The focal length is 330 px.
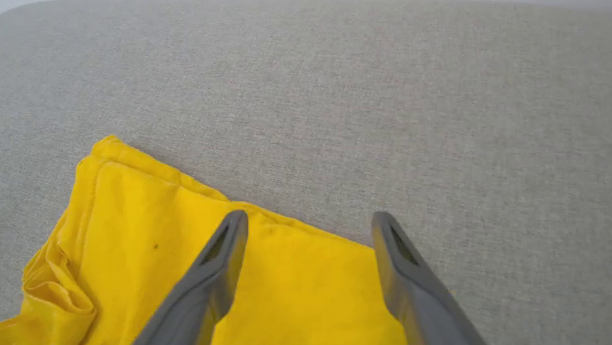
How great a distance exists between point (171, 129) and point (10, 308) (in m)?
0.161

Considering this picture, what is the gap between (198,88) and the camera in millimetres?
279

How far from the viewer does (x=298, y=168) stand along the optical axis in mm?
220

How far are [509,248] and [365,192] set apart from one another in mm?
84

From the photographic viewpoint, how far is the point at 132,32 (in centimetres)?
35.6

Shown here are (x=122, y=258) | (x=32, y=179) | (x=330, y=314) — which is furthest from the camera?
(x=32, y=179)

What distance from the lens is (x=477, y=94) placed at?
23.5cm

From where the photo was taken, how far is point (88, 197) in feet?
0.686

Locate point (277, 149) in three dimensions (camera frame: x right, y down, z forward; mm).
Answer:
(-20, -16, 231)

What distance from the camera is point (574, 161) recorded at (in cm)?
19.7

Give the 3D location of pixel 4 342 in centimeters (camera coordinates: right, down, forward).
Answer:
(-17.4, 9.8, 18.0)

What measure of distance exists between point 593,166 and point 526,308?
0.337 feet

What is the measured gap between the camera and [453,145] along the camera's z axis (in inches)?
8.40

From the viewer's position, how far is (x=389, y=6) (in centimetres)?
32.0

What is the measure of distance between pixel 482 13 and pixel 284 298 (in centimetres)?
29.6

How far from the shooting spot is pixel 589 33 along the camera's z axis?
0.856ft

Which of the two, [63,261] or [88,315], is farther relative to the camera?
[63,261]

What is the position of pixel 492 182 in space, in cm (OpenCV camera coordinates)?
(11.3, 0.6, 19.6)

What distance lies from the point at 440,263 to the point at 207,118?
19.4 cm

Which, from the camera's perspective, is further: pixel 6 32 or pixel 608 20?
pixel 6 32

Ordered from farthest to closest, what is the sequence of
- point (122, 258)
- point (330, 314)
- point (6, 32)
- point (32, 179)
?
1. point (6, 32)
2. point (32, 179)
3. point (122, 258)
4. point (330, 314)

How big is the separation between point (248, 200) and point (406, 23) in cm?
21.5

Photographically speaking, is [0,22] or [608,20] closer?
[608,20]
